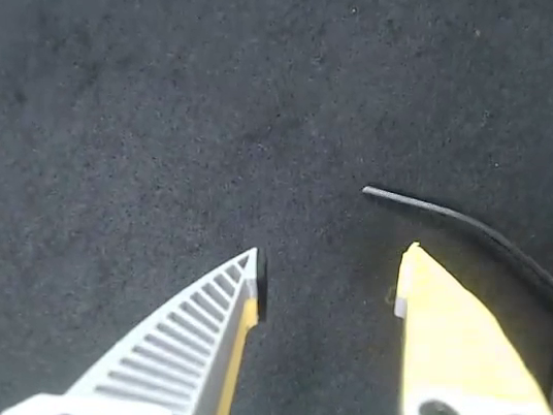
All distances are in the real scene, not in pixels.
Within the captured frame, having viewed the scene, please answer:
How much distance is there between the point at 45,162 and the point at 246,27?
0.306ft

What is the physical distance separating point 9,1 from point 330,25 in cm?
12.4

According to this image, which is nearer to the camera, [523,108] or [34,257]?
[523,108]

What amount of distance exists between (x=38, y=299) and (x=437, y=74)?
175mm

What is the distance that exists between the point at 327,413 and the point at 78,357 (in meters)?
0.099

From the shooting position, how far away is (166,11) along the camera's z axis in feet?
0.575

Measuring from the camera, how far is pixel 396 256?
175mm

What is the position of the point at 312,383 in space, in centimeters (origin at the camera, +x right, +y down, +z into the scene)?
(1.4, 6.7, 18.1)

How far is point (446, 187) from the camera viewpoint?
0.171m

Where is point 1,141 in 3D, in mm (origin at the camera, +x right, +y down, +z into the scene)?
(-107, -26, 185)

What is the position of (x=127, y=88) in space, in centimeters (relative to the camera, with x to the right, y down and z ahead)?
(-5.7, -4.5, 17.9)

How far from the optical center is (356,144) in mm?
172

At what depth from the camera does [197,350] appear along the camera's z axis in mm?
90

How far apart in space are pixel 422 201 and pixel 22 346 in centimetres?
16.6

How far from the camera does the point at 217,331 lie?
0.314 feet

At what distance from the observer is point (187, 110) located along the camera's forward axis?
17.7 centimetres

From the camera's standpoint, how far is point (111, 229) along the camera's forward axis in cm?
18.4

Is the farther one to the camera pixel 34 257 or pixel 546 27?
pixel 34 257

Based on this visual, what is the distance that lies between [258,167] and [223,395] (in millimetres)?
98

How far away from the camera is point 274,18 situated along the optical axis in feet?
0.563
